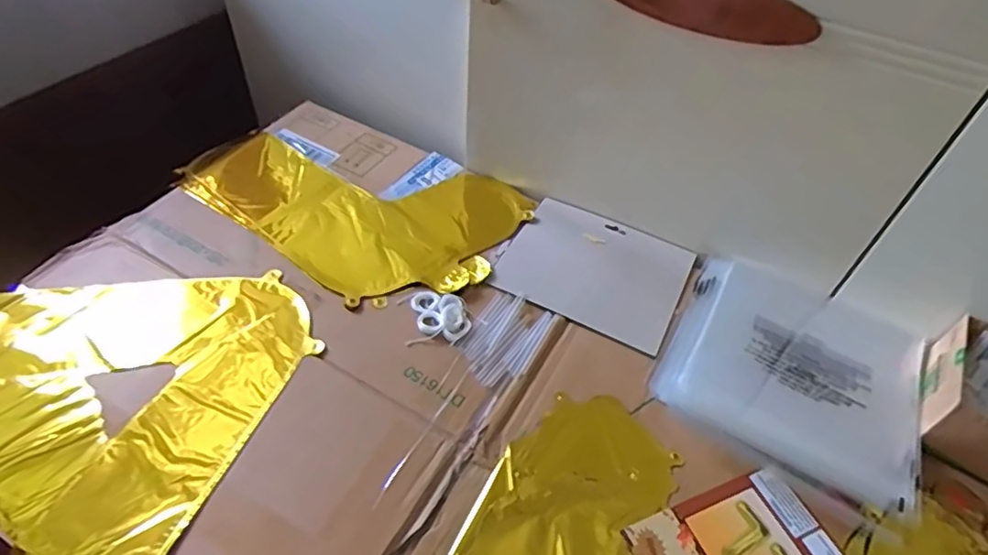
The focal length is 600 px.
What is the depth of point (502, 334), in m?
0.60
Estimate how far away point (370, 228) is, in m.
0.72
